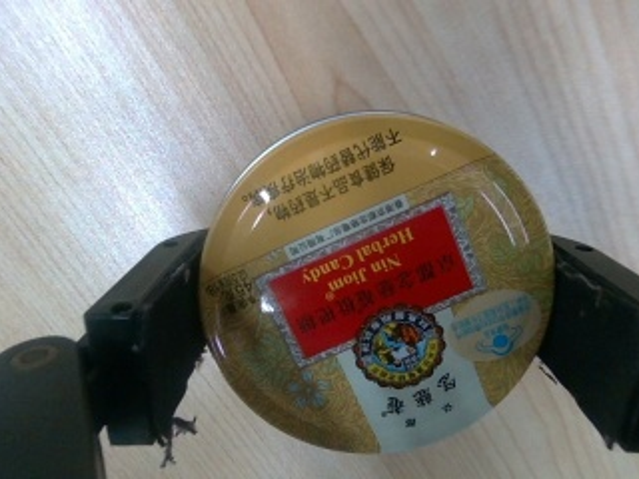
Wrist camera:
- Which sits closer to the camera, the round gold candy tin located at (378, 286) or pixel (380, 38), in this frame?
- The round gold candy tin located at (378, 286) is closer to the camera.
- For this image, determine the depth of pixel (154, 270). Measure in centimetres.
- About 8.0 cm from the camera.
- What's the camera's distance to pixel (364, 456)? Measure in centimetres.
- Somewhere near 14.4 cm.
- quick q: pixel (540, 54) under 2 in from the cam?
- No
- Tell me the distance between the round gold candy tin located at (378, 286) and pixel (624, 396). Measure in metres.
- Roughly 0.044 m in a straight line.
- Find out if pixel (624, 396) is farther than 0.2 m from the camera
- No
